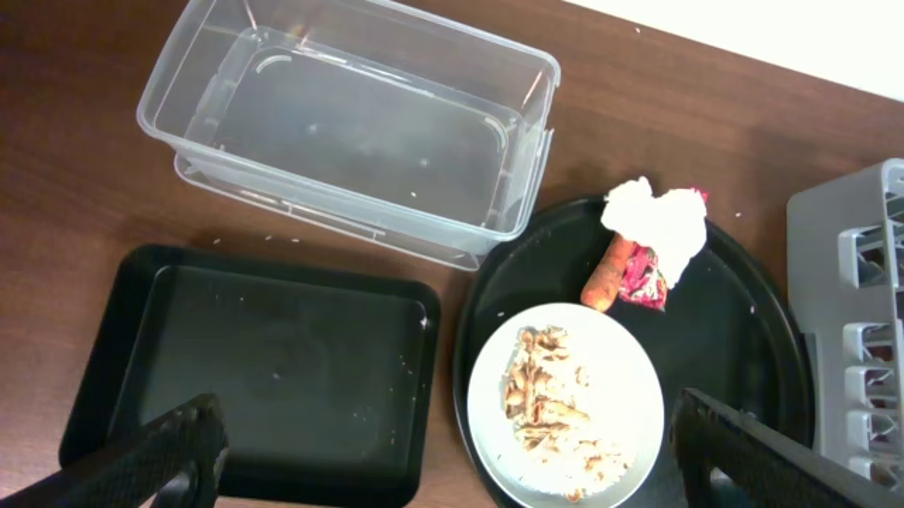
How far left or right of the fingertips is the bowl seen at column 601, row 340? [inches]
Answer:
5.7 inches to the right
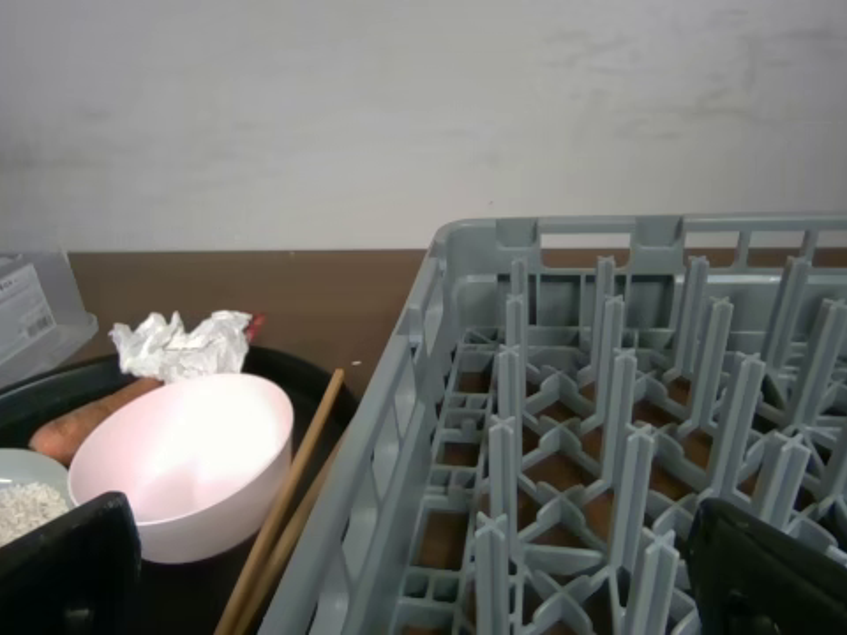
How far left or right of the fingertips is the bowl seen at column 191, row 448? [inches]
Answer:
5.3 inches to the left
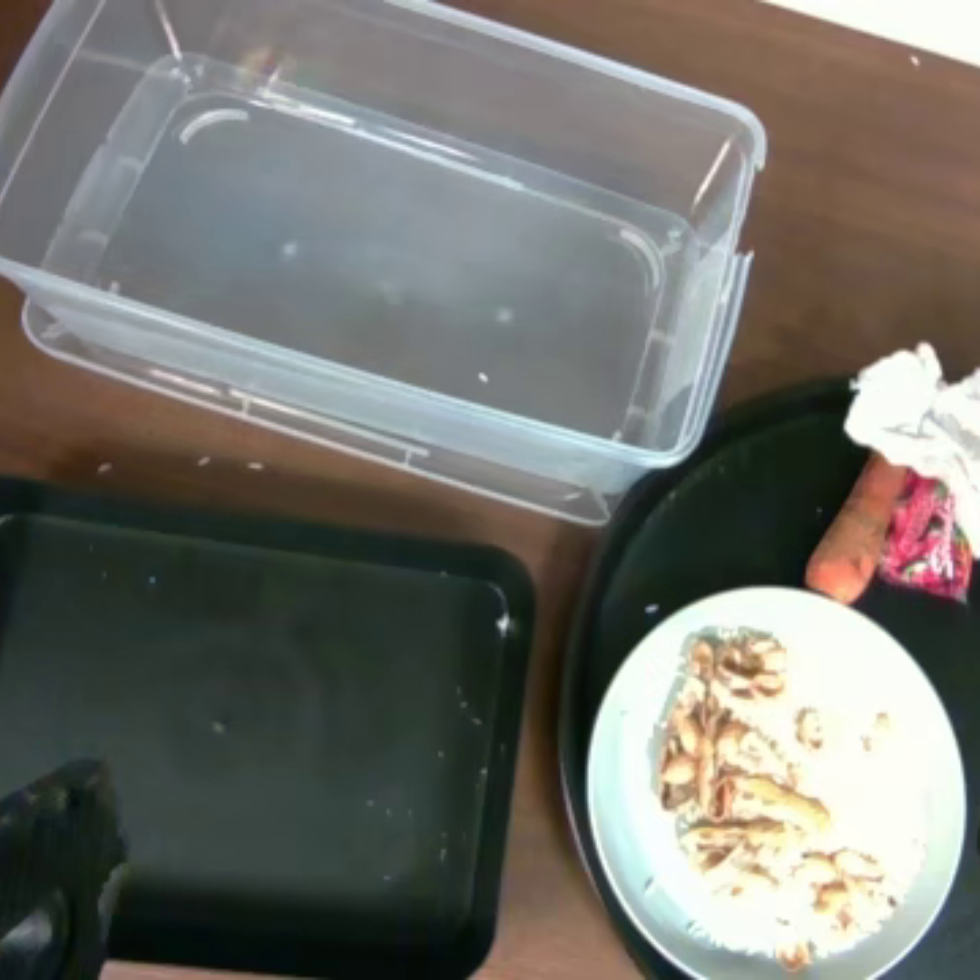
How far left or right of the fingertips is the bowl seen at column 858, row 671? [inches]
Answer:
6.0 inches to the right
